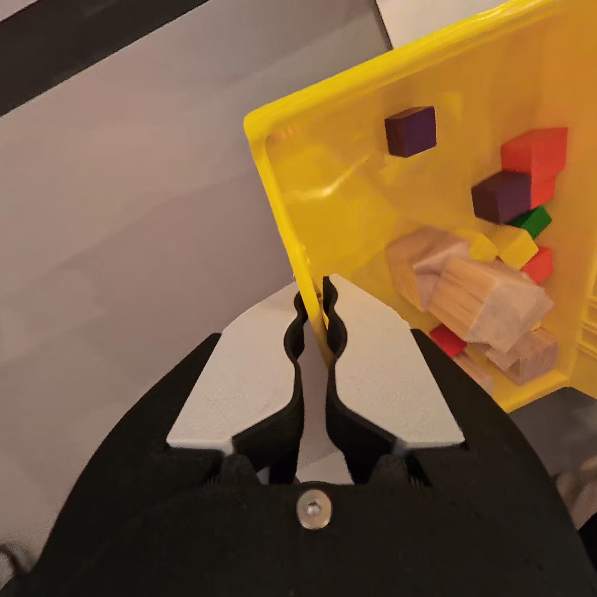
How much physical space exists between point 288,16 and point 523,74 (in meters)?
0.17

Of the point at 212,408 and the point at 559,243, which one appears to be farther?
the point at 559,243

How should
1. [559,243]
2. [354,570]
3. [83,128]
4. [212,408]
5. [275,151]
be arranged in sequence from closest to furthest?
[354,570] → [212,408] → [275,151] → [559,243] → [83,128]

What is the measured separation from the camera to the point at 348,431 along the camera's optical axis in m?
0.07

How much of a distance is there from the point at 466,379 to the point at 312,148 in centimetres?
15.1

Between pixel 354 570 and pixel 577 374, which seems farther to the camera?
pixel 577 374

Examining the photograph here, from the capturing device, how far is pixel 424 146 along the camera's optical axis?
16.5cm

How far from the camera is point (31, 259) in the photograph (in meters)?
0.26

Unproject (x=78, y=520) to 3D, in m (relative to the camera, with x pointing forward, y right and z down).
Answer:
(0.053, -0.038, 0.039)

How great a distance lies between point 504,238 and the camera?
20.2 centimetres

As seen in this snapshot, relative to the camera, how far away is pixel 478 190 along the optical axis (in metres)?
0.19

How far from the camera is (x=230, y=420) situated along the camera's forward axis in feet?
0.22

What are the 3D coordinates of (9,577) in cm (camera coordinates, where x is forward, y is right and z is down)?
(33.5, -31.3, 30.5)

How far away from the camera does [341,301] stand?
0.11 meters

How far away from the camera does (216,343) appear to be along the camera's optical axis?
91 mm

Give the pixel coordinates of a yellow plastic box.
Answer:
[345, 189]

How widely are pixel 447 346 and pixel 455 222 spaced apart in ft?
0.31

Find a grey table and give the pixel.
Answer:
(117, 219)

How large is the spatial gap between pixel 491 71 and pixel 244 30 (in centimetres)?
18.2
